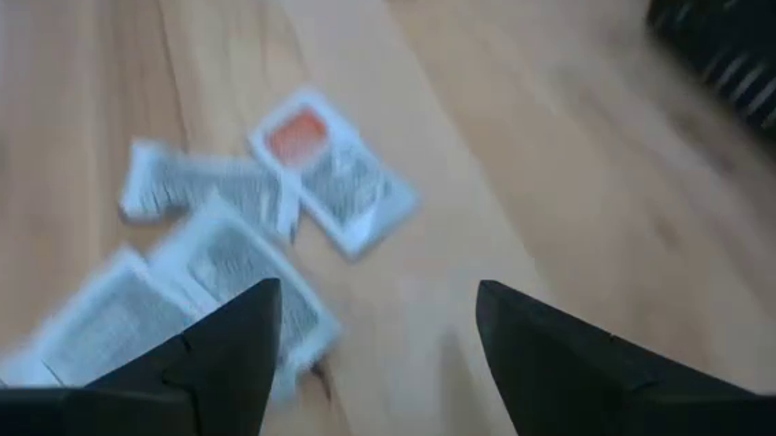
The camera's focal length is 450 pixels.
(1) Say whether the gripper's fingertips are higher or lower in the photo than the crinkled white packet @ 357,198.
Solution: Lower.
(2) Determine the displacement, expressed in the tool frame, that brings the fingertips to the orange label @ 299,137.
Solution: Left 2.5 cm, up 2.6 cm, forward 6.9 cm.
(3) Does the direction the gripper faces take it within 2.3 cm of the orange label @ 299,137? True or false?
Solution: False.
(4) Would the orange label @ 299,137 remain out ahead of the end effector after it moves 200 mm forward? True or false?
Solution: False.
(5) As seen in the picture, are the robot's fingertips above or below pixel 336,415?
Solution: Above.
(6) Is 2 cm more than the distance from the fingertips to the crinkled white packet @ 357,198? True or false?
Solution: False.
